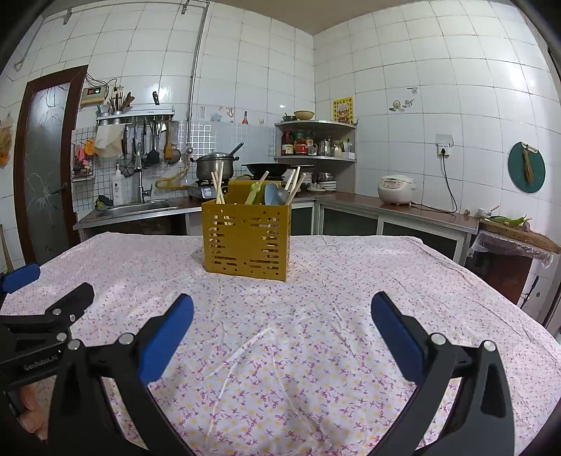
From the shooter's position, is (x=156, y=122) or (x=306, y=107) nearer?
(x=156, y=122)

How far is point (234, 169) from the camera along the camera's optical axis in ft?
5.705

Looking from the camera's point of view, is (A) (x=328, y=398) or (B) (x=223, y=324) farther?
(B) (x=223, y=324)

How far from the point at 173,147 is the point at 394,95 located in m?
1.817

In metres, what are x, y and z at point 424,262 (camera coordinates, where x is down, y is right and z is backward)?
(0.077, 0.342, -0.431)

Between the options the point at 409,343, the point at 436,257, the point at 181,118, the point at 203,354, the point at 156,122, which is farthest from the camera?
the point at 181,118

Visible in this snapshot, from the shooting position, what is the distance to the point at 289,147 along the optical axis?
1886mm

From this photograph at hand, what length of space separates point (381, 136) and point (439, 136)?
20.82 inches

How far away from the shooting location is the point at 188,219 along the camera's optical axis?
1.046m

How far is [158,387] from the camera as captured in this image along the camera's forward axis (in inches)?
5.48

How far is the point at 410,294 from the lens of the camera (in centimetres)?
30.8

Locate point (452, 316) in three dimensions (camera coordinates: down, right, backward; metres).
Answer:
(0.131, 0.262, -0.231)

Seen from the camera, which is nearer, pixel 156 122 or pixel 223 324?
pixel 223 324

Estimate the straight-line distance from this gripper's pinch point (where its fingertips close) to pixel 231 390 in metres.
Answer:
0.123

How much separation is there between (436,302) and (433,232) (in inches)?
31.98

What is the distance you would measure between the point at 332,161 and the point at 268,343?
2.091 meters

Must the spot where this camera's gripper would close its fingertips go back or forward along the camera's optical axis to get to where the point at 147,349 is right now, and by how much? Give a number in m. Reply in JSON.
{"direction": "back", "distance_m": 0.071}

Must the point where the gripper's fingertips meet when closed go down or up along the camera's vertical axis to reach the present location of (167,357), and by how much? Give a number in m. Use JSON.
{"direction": "down", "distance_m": 0.017}

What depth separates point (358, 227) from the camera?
1.326 m

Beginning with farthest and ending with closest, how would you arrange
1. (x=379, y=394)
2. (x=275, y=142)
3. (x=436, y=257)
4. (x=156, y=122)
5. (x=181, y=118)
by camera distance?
(x=275, y=142) → (x=181, y=118) → (x=156, y=122) → (x=436, y=257) → (x=379, y=394)

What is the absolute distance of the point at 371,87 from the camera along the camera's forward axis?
1.523m

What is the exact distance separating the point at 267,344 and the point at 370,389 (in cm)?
12.5

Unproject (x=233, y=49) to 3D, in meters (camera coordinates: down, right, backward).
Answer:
(-1.625, -0.427, -1.402)

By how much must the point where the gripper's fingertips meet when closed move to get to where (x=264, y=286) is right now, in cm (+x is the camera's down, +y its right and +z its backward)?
(5.6, -2.8, -21.4)

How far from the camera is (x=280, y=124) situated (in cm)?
181.3

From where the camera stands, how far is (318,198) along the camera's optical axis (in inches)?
60.17

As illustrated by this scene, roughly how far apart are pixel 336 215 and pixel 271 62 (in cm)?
163.6
